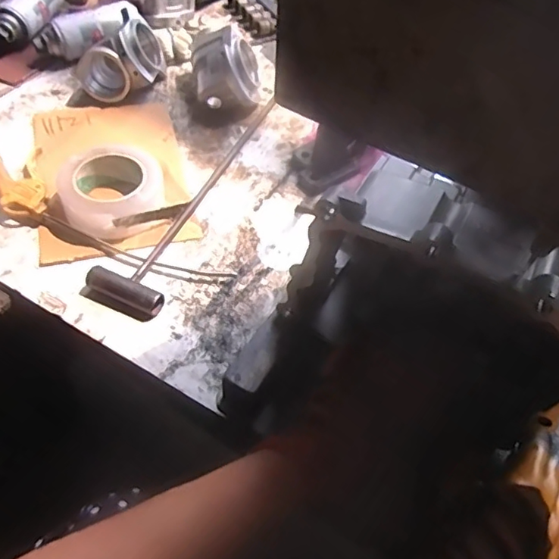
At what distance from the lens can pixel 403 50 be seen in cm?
21.4

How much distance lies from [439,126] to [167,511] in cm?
28.0

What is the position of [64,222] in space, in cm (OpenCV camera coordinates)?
(-25.9, -6.9, 65.3)

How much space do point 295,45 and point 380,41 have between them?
1.68 inches

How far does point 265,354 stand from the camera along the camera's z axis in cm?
47.8

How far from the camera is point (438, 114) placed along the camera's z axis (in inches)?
8.86

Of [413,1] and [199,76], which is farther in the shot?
[199,76]

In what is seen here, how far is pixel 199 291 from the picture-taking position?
60.6 centimetres

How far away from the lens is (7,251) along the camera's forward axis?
62.4 cm

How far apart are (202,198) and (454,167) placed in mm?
480

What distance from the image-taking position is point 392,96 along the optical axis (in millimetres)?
233

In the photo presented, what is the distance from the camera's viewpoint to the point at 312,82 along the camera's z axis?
25.3 cm

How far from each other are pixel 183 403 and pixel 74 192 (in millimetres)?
520

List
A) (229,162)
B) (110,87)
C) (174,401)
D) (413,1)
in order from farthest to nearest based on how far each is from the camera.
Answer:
(174,401) → (110,87) → (229,162) → (413,1)

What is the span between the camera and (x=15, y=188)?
650 mm

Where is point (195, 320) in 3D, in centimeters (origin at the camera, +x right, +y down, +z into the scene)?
(-9.0, 4.4, 58.4)

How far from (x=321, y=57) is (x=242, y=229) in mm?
433

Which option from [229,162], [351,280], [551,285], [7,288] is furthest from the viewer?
[229,162]

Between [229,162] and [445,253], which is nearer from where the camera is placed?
[445,253]

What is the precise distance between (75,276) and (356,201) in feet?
1.185

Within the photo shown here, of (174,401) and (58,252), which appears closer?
(58,252)

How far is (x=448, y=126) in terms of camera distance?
22.7 cm

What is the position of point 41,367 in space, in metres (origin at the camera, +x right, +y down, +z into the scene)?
(-0.395, 0.146, 0.899)
